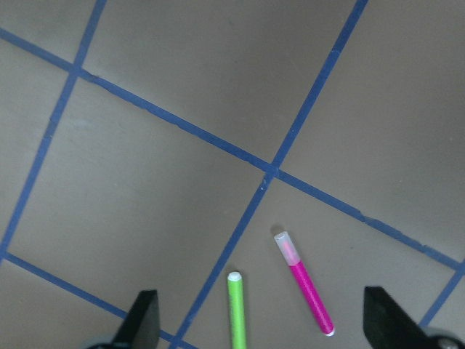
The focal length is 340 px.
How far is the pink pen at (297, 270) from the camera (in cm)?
40.6
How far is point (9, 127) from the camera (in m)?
0.38
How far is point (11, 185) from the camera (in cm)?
38.8
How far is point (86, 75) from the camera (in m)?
0.36
